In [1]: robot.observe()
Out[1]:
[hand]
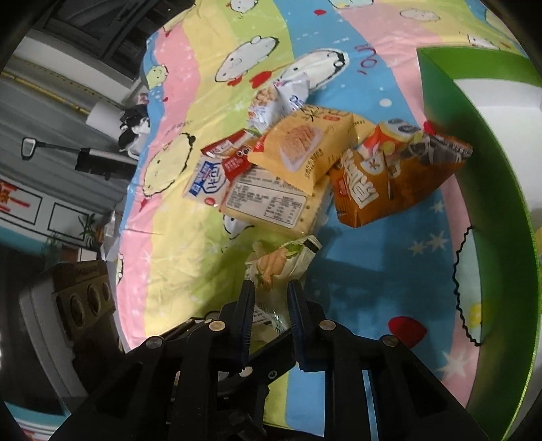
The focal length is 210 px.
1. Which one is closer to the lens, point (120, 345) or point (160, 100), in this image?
In this photo, of point (120, 345) and point (160, 100), the one closer to the camera is point (120, 345).
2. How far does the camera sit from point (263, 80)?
From where the picture was taken, point (263, 80) is about 26 cm away.
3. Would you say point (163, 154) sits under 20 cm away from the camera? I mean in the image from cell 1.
No
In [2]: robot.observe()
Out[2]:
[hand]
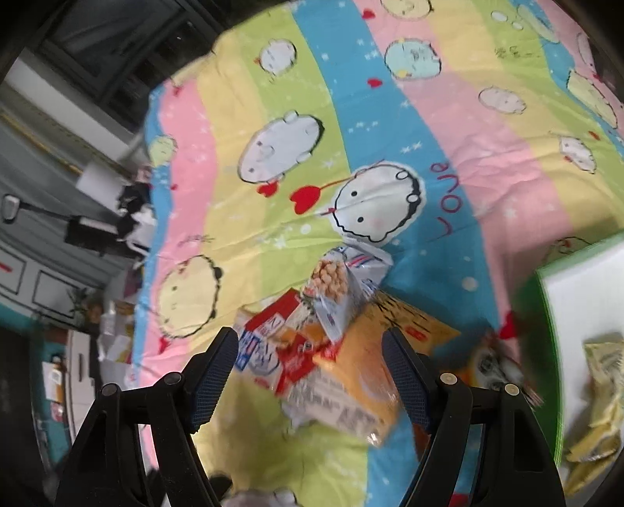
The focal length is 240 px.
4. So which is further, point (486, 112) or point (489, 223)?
Of point (486, 112) and point (489, 223), the one farther from the camera is point (486, 112).
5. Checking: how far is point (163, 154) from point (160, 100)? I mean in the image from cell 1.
Measured in 3D, the distance from point (163, 154) to point (160, 100) is 23 cm.
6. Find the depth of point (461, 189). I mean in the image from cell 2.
From where the picture was taken, point (461, 189) is about 20 cm away.
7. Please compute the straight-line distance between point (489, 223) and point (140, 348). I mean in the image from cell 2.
From point (489, 223) to point (140, 348) it is 52 cm.
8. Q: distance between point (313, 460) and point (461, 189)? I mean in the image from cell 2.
Measured point to point, point (313, 460) and point (461, 189) are 30 cm apart.
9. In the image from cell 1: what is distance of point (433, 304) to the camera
Point (433, 304) is at a depth of 10 cm.
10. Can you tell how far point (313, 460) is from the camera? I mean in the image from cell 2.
The distance between the lens and point (313, 460) is 17 cm.
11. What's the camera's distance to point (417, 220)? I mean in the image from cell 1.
The z-distance from the camera to point (417, 220) is 12 cm.
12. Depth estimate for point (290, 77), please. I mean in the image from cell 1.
Point (290, 77) has a depth from the camera of 23 cm.
